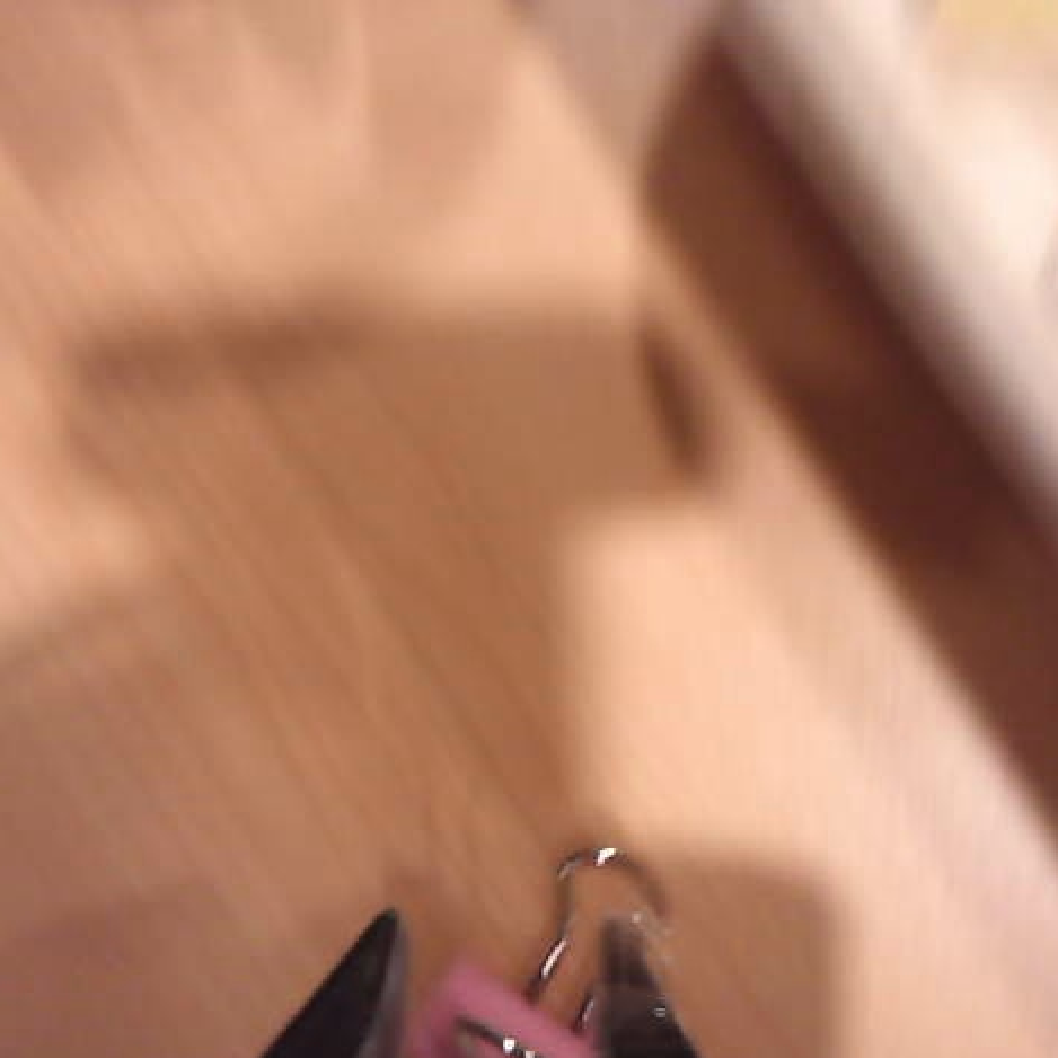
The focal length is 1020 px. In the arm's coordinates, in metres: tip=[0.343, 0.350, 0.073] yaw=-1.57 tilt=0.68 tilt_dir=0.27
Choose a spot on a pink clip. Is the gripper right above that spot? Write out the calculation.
Pink clip: at (474, 1047)
Where the gripper would land: (567, 871)
Offset right in the picture ≈ -0.012 m
Offset up in the picture ≈ -0.021 m
Picture right, in the arm's axes = (cos(yaw), sin(yaw)) = (cos(-1.57), sin(-1.57)) = (0.001, -1.000)
Picture up, in the arm's axes = (-sin(yaw), cos(yaw)) = (1.000, 0.001)
Move = offset right × picture right + offset up × picture up = -0.012 × (0.001, -1.000) + (-0.021) × (1.000, 0.001) = (-0.021, 0.012) m
New position = tip + move = (0.343, 0.350) + (-0.021, 0.012) = (0.322, 0.362) m
Distance to move = √((-0.021)² + 0.012²) = 0.024 m
Lined up (within 0.02 m)? 0.024 ≥ 0.02, so no
